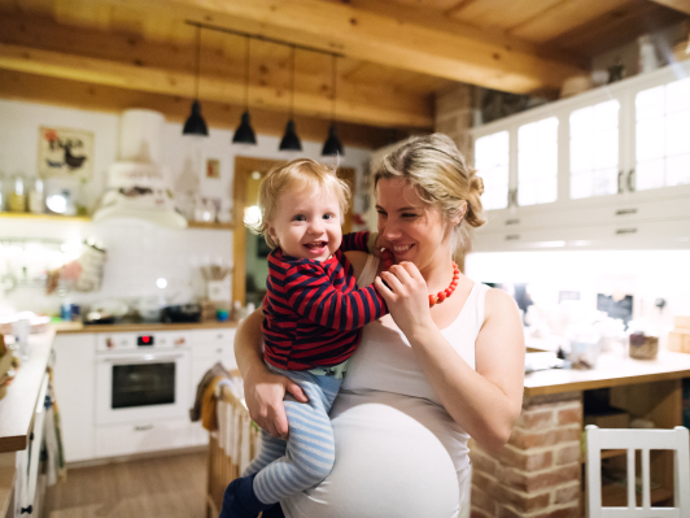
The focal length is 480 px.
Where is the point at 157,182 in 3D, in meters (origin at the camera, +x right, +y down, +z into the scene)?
(-1.56, -0.64, 4.02)

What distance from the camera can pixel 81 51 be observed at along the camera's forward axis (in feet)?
11.3

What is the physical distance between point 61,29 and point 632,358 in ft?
13.7

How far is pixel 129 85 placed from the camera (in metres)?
3.76

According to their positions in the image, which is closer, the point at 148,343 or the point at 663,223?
the point at 663,223

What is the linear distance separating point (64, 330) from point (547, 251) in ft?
11.3

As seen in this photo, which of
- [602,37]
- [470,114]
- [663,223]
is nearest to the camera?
[663,223]

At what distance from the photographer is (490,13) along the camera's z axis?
9.71ft

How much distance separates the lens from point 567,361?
89.6 inches

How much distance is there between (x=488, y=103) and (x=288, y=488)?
372cm

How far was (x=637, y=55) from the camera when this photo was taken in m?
3.19

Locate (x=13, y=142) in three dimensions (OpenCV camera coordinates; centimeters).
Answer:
(-275, -97, 401)

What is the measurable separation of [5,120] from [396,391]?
4.39 metres

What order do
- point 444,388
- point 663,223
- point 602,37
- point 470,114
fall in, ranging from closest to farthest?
1. point 444,388
2. point 663,223
3. point 602,37
4. point 470,114

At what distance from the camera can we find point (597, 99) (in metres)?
2.87

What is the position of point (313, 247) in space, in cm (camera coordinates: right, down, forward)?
(-7, -3, 110)

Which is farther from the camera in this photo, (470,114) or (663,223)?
(470,114)

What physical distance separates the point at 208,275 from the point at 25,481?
2.87 meters

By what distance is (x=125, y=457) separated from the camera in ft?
12.4

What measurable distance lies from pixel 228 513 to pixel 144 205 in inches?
129

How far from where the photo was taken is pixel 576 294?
340 cm

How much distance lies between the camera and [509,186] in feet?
11.5

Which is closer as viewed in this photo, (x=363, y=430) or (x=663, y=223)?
(x=363, y=430)
